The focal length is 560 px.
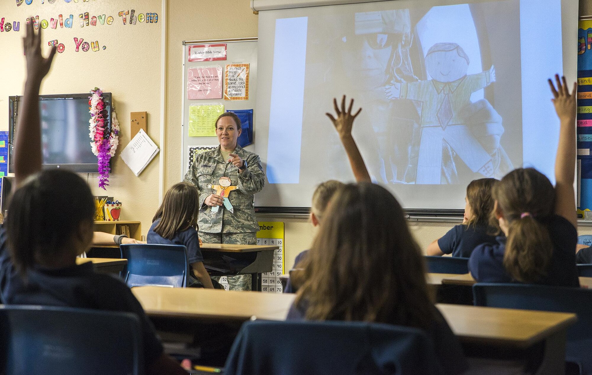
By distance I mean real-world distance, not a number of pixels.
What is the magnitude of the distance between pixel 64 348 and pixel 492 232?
1.99m

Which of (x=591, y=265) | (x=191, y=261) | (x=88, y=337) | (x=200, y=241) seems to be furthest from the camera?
(x=200, y=241)

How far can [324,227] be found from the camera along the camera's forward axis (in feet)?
3.36

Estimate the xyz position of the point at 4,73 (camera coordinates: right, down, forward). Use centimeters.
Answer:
(-295, -115, 561)

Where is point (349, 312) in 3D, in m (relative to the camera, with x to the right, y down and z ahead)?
(0.10, 0.22, 0.99)

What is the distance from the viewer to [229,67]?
488 centimetres

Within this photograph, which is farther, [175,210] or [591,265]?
[175,210]

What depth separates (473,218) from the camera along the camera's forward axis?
259 centimetres

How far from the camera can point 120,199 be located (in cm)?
526

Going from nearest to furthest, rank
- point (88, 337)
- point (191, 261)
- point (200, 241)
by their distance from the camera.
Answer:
point (88, 337) → point (191, 261) → point (200, 241)

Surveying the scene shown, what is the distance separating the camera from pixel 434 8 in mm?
4285

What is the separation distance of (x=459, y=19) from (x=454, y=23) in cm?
4

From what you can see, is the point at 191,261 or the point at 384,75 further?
the point at 384,75

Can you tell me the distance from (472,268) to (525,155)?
2466 millimetres

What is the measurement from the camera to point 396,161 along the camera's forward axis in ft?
14.3

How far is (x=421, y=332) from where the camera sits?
85cm

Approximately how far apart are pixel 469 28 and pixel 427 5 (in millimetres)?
377

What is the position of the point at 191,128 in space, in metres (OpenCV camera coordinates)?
(-0.94, -0.53, 5.00)

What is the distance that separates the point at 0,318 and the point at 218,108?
3.94 metres

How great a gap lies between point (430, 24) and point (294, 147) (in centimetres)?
144

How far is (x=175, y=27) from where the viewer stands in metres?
5.10

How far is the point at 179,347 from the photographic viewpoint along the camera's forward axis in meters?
1.44

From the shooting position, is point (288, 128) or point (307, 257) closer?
point (307, 257)
